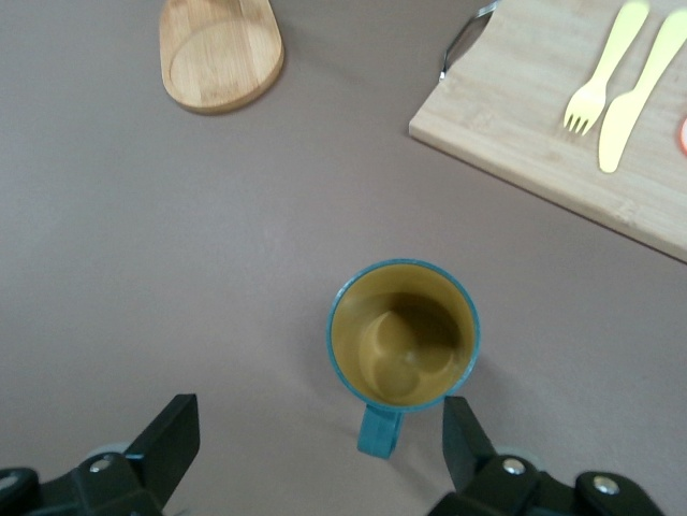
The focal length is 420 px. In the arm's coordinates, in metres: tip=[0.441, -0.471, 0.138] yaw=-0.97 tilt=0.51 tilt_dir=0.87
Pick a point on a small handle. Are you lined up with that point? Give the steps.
Small handle: at (380, 429)
Going straight down, the gripper lands at: (364, 428)
Gap right in the image ≈ 0.019 m
Gap up in the image ≈ -0.003 m
Image right, in the arm's axes = (cos(yaw), sin(yaw)) = (cos(-0.97), sin(-0.97)) = (0.565, -0.825)
Image up, in the arm's axes = (-sin(yaw), cos(yaw)) = (0.825, 0.565)
Move = gap right · image right + gap up · image up = 0.019 · (0.565, -0.825) + (-0.003) · (0.825, 0.565) = (0.008, -0.017) m
Goal = tip + move = (0.441, -0.471) + (0.008, -0.017) = (0.449, -0.488) m
Distance to move = √(0.008² + (-0.017)²) = 0.019 m
Lined up (within 0.02 m)? 0.019 < 0.02, so yes
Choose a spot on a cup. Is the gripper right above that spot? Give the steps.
Cup: at (404, 323)
Going straight down, the gripper lands at: (364, 428)
Gap right in the image ≈ 0.034 m
Gap up in the image ≈ 0.074 m
Image right, in the arm's axes = (cos(yaw), sin(yaw)) = (cos(-0.97), sin(-0.97)) = (0.565, -0.825)
Image up, in the arm's axes = (-sin(yaw), cos(yaw)) = (0.825, 0.565)
Move = gap right · image right + gap up · image up = 0.034 · (0.565, -0.825) + 0.074 · (0.825, 0.565) = (0.080, 0.014) m
Goal = tip + move = (0.441, -0.471) + (0.080, 0.014) = (0.521, -0.457) m
Distance to move = √(0.080² + 0.014²) = 0.081 m
Lined up (within 0.02 m)? 0.081 ≥ 0.02, so no
